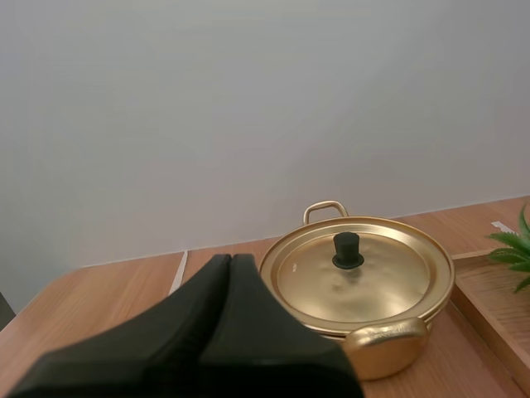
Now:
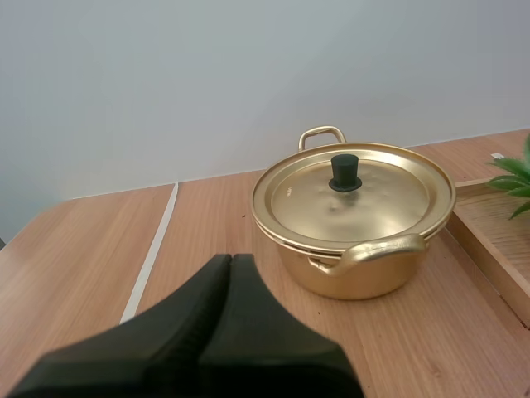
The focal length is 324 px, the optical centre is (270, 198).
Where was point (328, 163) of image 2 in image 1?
[331, 238]
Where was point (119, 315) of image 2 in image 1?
hidden
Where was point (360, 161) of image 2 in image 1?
[362, 236]
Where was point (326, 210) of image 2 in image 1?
[330, 287]
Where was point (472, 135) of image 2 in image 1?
[471, 203]
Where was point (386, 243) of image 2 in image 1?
[387, 327]
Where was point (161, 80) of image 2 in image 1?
[176, 158]
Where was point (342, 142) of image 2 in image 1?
[344, 216]
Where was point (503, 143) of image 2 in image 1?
[501, 211]
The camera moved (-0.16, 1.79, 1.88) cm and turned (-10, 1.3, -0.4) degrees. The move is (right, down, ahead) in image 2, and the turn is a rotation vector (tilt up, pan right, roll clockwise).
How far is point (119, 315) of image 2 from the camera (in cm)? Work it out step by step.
Match in image 1: hidden, so can't triangulate
Depth by eye: about 29.5 cm
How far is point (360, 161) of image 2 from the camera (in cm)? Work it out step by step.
Match in image 1: (362, 236)
Lens distortion: small
Without the rotation = (362, 236) rotated by (10, -1.3, 0.4) degrees = (354, 180)
Shift in y = 180 - 161 = 19 px
Pixels from centre = 180 - 198 = -18 px
Depth = (focal length * move down - pixels from centre * move ahead) / shift = (324 * 1.79 - (-18) * 1.88) / 19 = (579.96 - (-33.84)) / 19 = 613.8 / 19 = 32.3 cm
